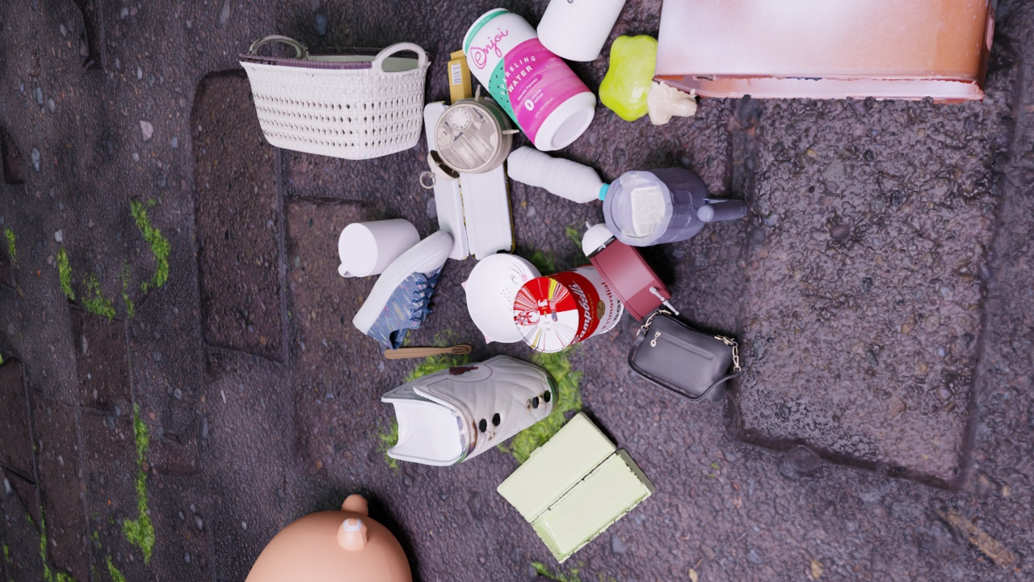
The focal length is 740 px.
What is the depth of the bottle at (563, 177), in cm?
89.4
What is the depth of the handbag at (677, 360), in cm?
83.5
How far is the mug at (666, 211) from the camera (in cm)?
78.8
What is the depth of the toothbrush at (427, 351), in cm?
107.8
